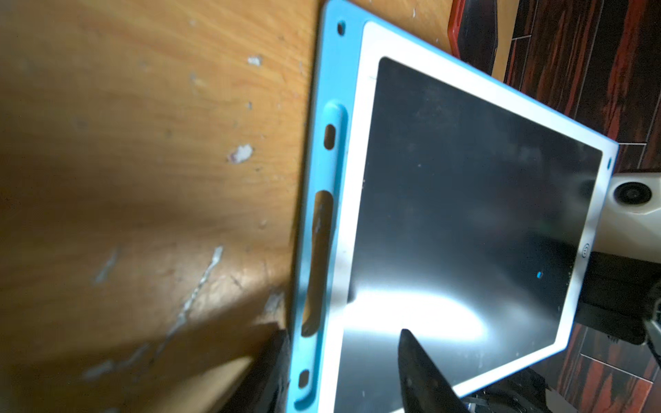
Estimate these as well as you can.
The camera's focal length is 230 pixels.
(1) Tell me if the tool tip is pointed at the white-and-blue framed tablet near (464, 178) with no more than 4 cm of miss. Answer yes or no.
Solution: no
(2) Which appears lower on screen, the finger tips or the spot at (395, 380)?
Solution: the spot at (395, 380)
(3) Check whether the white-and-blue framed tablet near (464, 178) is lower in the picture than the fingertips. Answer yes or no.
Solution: no
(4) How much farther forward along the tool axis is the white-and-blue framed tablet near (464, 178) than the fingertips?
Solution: approx. 59 mm
